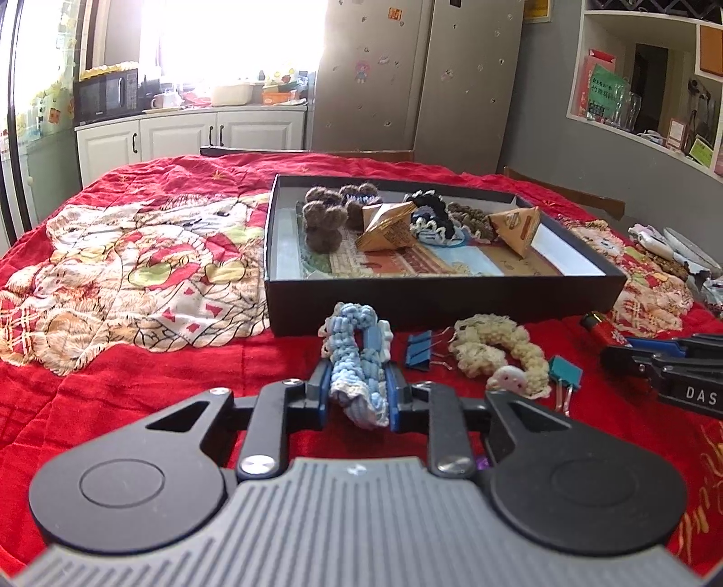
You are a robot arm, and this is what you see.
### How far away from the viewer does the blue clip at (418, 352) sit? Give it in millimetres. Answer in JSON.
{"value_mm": 197}

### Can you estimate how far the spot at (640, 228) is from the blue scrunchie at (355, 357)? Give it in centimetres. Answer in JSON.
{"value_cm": 84.4}

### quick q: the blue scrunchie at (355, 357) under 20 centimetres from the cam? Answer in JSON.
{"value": true}

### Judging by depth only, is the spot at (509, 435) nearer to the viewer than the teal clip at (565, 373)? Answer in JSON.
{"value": true}

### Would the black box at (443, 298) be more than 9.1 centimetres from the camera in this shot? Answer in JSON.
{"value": true}

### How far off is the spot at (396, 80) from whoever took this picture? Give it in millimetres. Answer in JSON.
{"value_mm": 1207}

